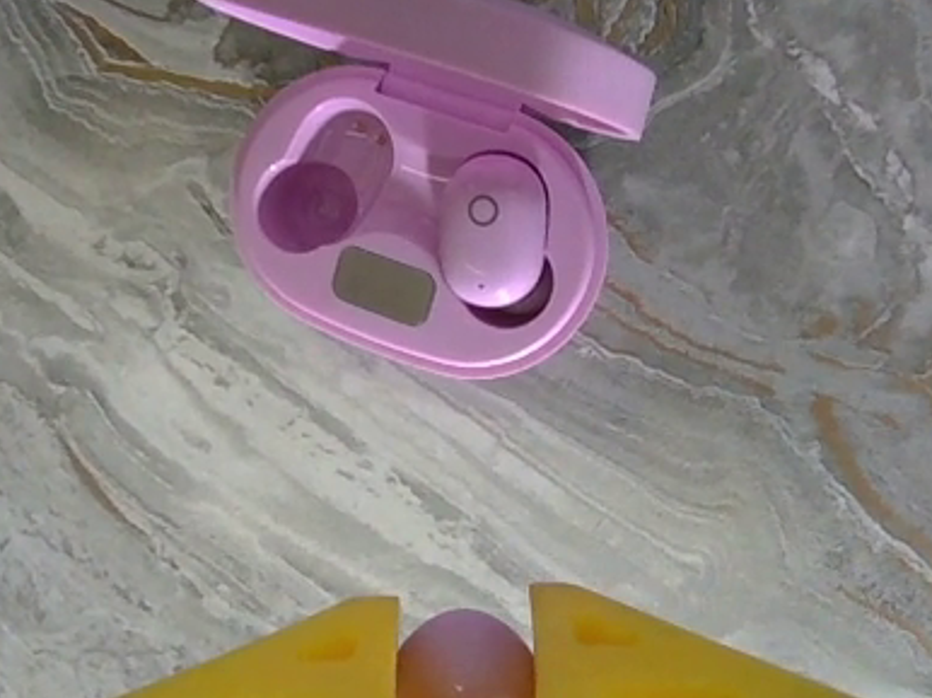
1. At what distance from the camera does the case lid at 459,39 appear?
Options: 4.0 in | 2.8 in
4.0 in
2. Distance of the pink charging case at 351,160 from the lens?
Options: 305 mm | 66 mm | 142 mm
142 mm
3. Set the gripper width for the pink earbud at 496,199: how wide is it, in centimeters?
1.5 cm
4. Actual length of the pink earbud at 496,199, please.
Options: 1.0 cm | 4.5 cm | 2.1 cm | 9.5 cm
2.1 cm
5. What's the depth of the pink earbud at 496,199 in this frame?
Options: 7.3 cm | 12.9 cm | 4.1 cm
12.9 cm
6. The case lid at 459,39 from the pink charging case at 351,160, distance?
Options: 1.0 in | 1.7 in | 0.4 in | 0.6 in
1.7 in
